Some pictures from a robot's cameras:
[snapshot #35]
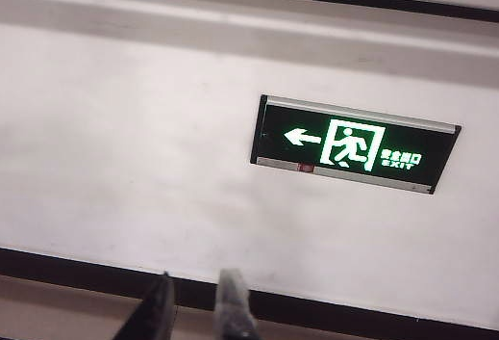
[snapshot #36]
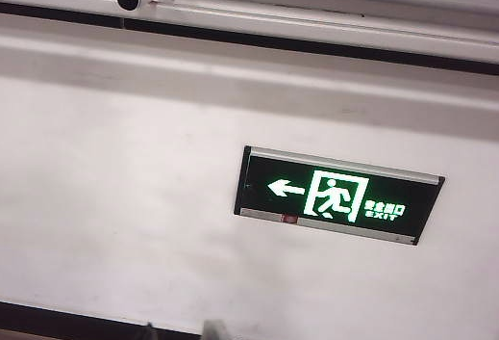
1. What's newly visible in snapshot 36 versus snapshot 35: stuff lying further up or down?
up
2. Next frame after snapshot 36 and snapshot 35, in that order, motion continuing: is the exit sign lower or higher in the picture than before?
higher
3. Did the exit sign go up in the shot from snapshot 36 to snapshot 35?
yes
